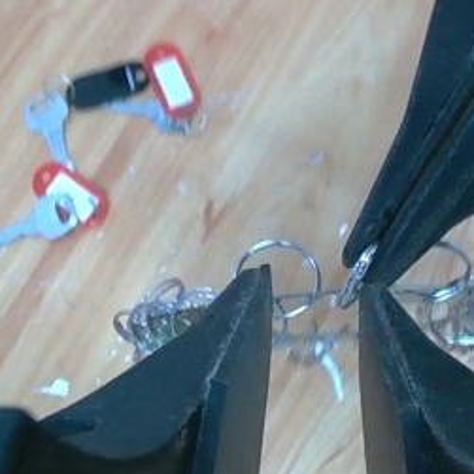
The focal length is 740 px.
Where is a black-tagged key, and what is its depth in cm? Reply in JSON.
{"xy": [89, 91], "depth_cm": 41.5}
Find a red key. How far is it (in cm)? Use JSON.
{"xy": [57, 178], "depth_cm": 40.2}
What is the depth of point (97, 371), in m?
0.373
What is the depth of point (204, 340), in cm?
10.5
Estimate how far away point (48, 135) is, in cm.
41.1
